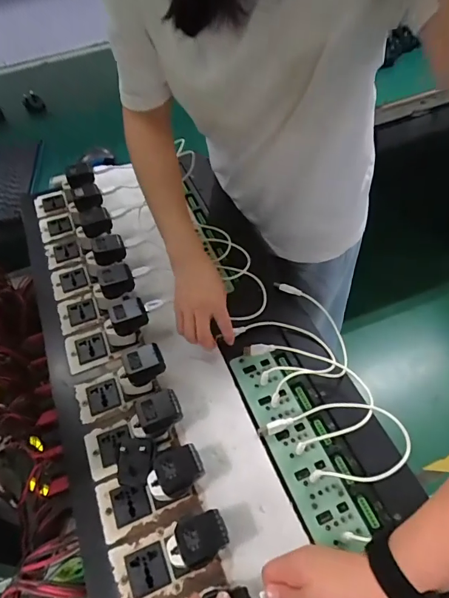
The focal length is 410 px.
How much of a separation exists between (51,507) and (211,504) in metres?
0.22

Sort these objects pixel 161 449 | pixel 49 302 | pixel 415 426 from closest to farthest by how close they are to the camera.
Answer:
pixel 161 449
pixel 49 302
pixel 415 426

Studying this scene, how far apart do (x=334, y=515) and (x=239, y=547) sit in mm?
113

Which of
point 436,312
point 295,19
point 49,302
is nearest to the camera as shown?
point 295,19

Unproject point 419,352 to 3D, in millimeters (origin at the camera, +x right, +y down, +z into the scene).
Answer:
(679, 185, 1428)

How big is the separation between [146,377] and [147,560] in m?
0.20

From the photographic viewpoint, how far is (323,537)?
44.8 cm

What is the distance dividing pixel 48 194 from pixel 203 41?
500mm

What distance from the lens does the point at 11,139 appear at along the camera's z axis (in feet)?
3.70

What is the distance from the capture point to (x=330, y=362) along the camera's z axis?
0.55 m

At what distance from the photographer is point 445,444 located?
1221 millimetres

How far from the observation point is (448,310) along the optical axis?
5.000ft

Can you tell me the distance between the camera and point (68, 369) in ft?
1.87

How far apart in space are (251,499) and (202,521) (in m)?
0.07

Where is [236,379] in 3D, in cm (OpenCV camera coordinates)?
(1.7, 11.0, 55.4)

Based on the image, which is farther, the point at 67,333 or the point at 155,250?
the point at 155,250

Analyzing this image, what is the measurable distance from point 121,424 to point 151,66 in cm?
45.8

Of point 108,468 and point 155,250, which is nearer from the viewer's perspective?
point 108,468

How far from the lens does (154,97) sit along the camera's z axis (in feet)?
1.82

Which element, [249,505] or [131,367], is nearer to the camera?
[249,505]

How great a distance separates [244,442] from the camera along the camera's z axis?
504 millimetres

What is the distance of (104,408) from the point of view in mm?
537

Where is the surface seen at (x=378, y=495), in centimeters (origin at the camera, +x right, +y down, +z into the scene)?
(17.7, 22.6, 47.1)
